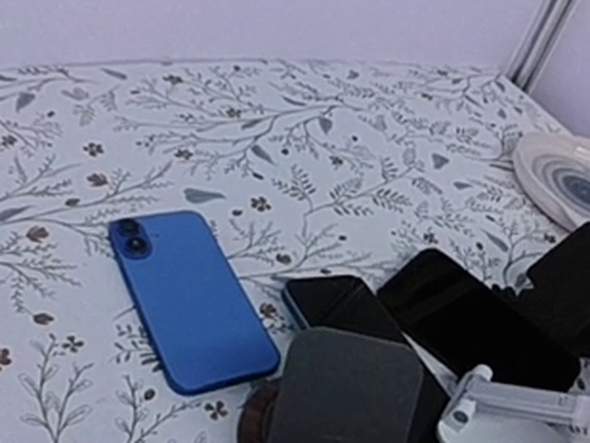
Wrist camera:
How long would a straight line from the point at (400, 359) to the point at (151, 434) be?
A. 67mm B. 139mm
B
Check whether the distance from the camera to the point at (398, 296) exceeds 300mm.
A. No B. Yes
B
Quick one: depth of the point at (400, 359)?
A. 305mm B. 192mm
A
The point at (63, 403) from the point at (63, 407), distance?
3mm
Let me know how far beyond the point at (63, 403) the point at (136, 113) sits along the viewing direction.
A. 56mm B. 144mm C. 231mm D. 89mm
C
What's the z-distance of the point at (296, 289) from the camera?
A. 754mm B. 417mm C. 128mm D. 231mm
B
